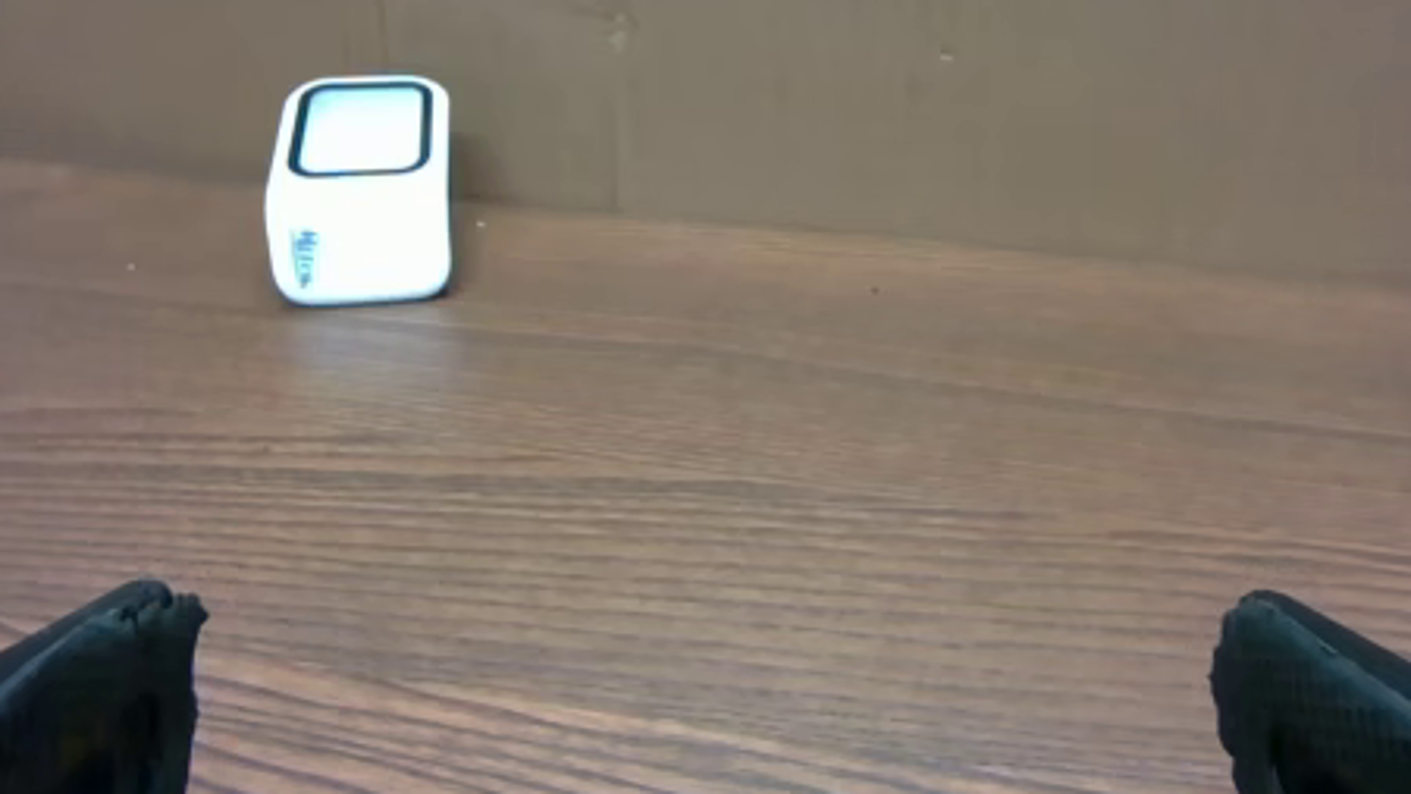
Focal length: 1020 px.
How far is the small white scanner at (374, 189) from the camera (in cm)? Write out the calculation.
Actual span ≈ 8.8 cm
Endpoints: (268, 189), (446, 189)
Span in the image = 446 - 268 = 178 px
Depth = focal length · actual span / span in the image = 1020 · 8.8 / 178 = 50.4 cm
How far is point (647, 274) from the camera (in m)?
0.575
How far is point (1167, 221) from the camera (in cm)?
59.8
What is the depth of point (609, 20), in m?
0.604
